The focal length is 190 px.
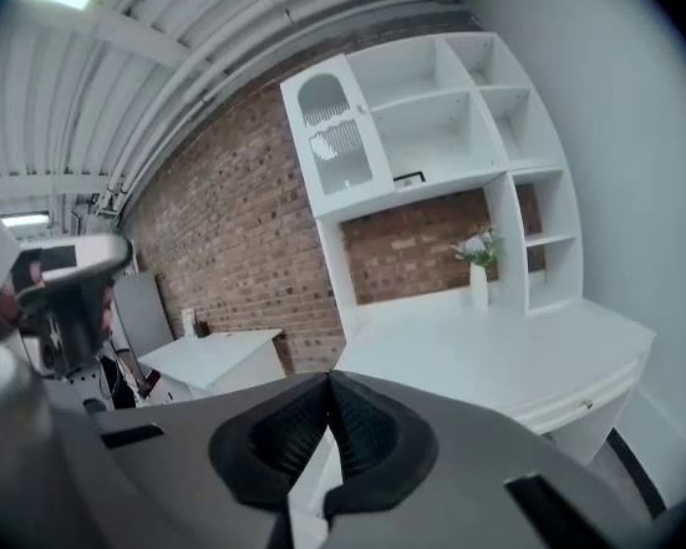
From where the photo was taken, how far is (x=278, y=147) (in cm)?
96.8

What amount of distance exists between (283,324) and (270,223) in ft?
2.119

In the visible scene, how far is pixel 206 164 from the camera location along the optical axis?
1.131m

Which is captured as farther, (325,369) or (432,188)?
(325,369)

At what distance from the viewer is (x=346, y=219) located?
873mm

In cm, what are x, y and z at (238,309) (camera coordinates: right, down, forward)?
(-76.8, 25.8, 125.4)

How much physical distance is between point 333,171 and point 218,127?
4.166 ft

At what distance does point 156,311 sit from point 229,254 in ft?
4.312

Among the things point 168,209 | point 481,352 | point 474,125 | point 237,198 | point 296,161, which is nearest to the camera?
point 481,352

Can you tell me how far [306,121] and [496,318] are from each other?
102.1 centimetres

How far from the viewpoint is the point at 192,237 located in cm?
128.2

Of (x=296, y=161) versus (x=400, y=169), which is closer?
(x=400, y=169)

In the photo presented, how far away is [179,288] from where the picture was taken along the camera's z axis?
1445 millimetres

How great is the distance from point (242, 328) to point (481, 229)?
5.323 feet

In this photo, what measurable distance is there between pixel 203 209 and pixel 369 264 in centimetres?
131.2

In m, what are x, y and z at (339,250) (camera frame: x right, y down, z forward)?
(-0.016, -0.106, 0.832)

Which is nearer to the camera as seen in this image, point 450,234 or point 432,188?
point 432,188

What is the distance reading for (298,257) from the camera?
41.70 inches

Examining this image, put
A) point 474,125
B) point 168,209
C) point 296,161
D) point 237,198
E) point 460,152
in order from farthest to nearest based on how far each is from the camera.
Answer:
point 168,209 → point 237,198 → point 296,161 → point 460,152 → point 474,125

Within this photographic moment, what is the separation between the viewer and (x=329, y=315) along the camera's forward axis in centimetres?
106.9

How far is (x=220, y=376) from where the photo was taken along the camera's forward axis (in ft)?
2.223

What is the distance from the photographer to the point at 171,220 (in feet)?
4.410

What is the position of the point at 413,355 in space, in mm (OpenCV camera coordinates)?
(222, 250, 541)
